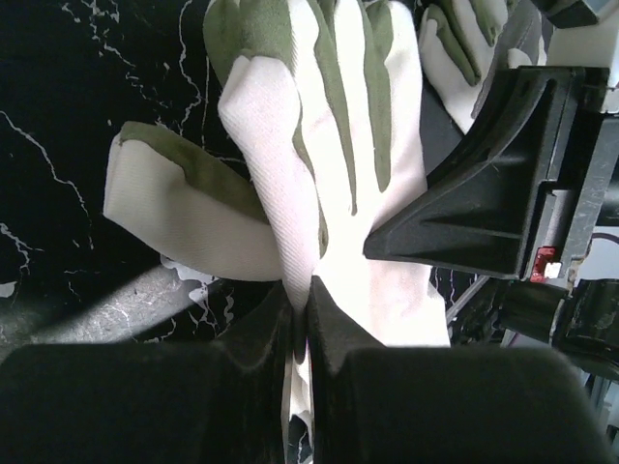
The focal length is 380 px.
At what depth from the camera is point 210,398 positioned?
0.111ft

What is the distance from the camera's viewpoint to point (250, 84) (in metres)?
0.10

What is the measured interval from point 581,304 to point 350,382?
427 mm

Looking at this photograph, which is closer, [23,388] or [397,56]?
[23,388]

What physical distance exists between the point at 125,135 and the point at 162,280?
6.4 cm

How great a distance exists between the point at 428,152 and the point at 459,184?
92 mm

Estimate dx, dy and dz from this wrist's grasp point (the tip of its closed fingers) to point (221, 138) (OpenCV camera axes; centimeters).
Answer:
(-3.4, -6.0, 1.1)

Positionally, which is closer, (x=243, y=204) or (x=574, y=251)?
(x=243, y=204)

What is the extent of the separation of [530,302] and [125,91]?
42.0cm

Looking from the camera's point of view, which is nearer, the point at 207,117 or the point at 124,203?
the point at 124,203

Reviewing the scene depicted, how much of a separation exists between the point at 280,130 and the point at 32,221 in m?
0.09

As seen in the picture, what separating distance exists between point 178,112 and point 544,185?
165 millimetres

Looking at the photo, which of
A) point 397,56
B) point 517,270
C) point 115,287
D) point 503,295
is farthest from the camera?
point 503,295

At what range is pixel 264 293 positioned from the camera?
19.7 centimetres

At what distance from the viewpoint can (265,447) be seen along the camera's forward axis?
6.6 cm

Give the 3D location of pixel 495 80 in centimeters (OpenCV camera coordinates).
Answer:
(10.1, -8.1, 19.6)

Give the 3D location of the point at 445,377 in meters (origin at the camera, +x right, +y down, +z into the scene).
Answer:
(0.012, 0.012, 0.032)

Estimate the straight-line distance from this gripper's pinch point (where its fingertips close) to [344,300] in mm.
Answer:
66

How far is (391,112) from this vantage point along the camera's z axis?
0.578ft

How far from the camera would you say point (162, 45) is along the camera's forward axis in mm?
136

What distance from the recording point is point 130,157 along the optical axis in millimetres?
117

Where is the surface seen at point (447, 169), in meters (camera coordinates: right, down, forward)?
(0.079, -0.036, 0.205)

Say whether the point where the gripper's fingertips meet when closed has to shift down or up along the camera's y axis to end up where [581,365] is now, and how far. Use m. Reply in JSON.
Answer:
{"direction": "down", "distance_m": 0.103}

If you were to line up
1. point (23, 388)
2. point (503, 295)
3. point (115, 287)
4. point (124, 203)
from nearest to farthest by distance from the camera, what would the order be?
1. point (23, 388)
2. point (124, 203)
3. point (115, 287)
4. point (503, 295)

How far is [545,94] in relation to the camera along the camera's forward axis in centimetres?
16.5

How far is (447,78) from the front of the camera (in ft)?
0.84

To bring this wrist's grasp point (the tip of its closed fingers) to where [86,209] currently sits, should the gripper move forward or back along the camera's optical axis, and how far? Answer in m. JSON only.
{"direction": "back", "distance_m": 0.018}
